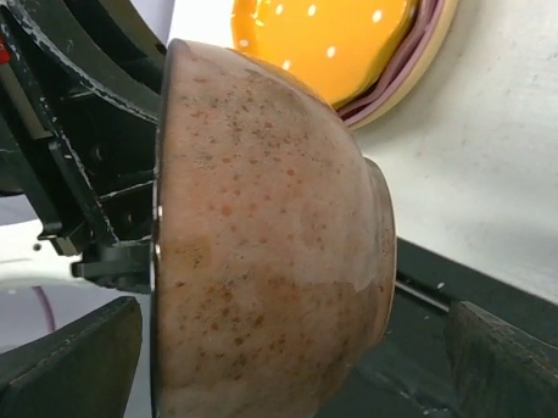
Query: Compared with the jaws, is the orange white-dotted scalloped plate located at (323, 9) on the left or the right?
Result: Right
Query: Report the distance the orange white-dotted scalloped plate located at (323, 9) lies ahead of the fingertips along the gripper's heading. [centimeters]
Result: 28.6cm
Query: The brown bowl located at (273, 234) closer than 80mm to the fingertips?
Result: Yes
